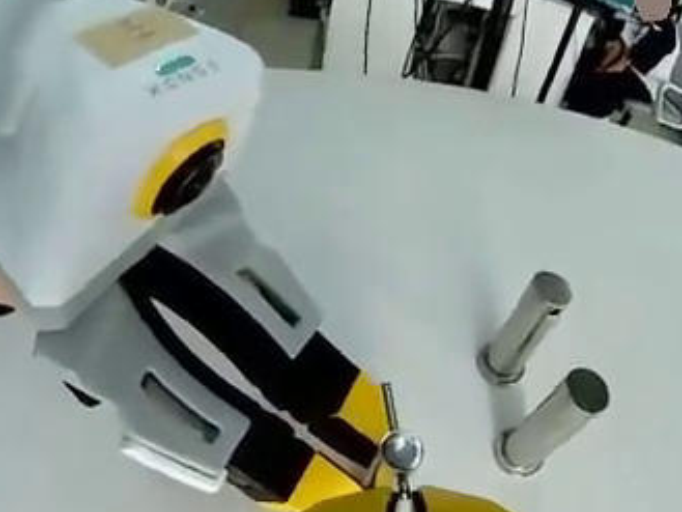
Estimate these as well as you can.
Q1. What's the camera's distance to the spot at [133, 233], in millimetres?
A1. 92 mm

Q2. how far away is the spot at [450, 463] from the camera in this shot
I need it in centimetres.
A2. 17.4 cm

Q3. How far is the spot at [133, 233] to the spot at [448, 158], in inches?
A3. 12.1 in

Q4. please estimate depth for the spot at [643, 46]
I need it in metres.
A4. 1.633 m

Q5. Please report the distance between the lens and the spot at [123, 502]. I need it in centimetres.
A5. 14.6 cm

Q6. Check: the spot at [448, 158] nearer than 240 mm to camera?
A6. no

